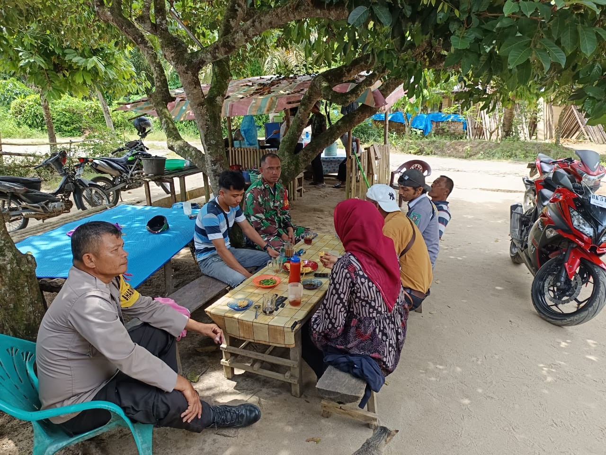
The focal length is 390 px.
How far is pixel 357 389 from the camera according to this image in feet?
7.34

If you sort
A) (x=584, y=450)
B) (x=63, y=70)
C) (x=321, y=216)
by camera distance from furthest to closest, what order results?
(x=321, y=216)
(x=63, y=70)
(x=584, y=450)

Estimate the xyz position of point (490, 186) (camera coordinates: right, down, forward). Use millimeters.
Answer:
(5040, -1087, 10547)

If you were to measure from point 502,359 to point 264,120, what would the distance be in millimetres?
19380

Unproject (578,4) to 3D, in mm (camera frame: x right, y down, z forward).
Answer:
(1595, -1285, 2271)

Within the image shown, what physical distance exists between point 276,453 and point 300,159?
11.0 feet

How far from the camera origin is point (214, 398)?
2.89 metres

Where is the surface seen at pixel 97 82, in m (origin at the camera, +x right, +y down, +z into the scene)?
(-3.32, -2.33, 6.34)

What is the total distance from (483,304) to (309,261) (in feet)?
7.07

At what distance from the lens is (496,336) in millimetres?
3699

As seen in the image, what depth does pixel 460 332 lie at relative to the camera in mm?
3758

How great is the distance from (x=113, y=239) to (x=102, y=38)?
556 centimetres

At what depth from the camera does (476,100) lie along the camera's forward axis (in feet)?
13.7

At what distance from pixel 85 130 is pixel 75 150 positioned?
23.1 ft

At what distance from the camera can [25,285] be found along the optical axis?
98.7 inches

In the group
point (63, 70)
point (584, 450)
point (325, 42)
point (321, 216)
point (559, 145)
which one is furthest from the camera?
point (559, 145)

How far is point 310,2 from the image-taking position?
3.32 meters

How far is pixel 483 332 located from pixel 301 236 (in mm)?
2235

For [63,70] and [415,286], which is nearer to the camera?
[415,286]

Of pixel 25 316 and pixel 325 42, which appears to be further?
pixel 325 42

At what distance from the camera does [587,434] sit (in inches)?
102

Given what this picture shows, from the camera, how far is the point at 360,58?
4582 mm

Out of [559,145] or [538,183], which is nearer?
[538,183]
